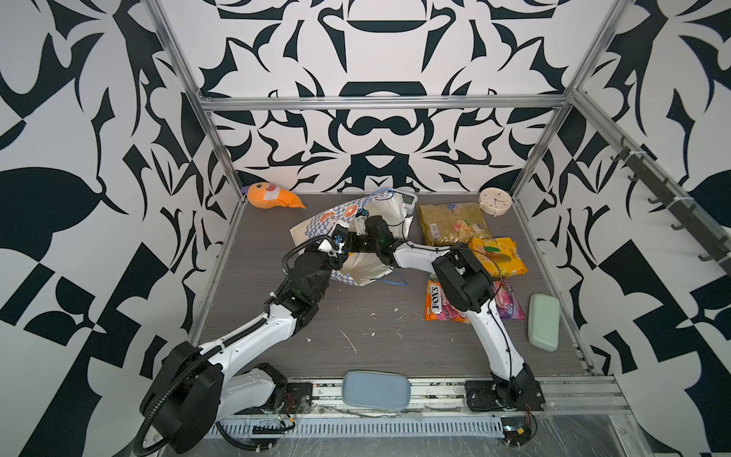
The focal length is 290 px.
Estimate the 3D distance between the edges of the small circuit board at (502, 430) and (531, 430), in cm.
6.8
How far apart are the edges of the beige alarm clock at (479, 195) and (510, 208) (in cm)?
13.0
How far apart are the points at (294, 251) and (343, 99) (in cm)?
64.2
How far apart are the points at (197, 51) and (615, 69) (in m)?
1.182
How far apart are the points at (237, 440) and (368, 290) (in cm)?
50.8
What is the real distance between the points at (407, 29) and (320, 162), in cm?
55.6
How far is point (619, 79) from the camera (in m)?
0.777
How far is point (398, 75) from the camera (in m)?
0.903
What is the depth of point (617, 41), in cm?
78.1
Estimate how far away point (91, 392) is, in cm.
58.8
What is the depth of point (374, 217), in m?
0.861
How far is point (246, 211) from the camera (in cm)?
121.7
